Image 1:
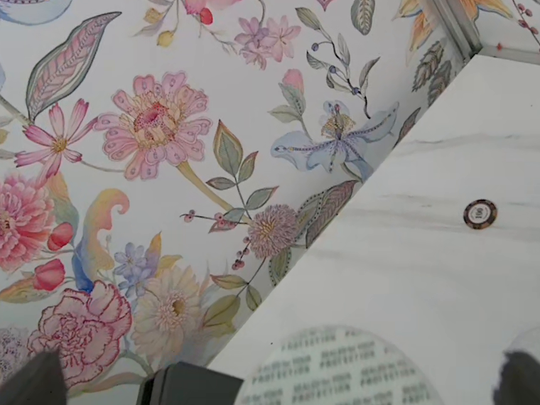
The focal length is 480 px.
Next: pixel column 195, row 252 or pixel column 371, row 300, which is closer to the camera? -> Pixel column 371, row 300.
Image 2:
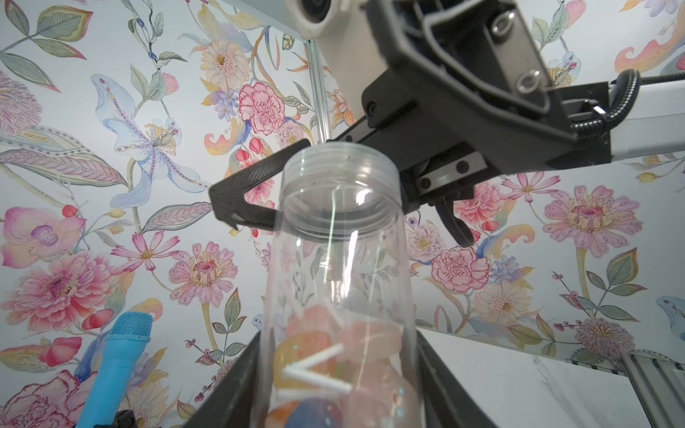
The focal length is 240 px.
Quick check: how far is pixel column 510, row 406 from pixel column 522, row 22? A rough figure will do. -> About 60 centimeters.
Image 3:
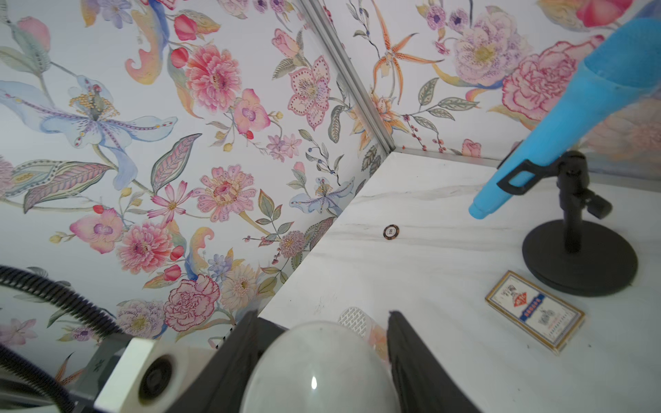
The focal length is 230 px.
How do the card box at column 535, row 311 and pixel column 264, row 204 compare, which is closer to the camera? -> The card box at column 535, row 311.
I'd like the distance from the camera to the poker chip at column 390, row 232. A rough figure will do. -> About 58 centimeters.
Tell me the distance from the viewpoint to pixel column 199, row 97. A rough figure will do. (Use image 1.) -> About 68 centimeters.
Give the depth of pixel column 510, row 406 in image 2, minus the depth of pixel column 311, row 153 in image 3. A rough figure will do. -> -26 centimeters.
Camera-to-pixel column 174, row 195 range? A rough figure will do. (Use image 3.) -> About 56 centimeters.
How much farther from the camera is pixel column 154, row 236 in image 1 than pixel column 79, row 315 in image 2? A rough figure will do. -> 32 centimeters.
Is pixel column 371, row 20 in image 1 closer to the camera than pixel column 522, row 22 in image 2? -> No.
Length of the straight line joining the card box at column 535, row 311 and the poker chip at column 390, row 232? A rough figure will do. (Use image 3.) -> About 29 centimeters.
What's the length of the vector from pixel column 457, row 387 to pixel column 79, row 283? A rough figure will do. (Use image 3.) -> About 74 centimeters.
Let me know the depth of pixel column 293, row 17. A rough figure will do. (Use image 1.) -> About 69 centimeters.
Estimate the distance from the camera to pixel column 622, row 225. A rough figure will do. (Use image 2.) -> About 50 centimeters.
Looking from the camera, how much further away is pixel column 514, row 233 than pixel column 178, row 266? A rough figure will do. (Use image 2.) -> About 9 centimeters.
